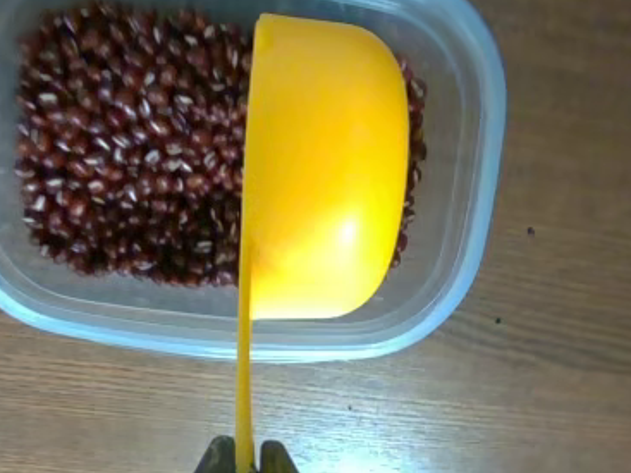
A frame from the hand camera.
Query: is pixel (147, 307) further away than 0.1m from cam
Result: Yes.
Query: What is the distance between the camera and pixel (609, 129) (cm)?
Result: Close to 27.1cm.
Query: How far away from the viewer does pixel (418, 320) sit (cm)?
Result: 17.7cm or so.
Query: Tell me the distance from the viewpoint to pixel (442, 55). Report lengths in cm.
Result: Roughly 17.7cm from the viewpoint.
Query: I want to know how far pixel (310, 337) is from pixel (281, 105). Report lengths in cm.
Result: My estimate is 7.4cm.
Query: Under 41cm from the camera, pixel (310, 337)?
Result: Yes.
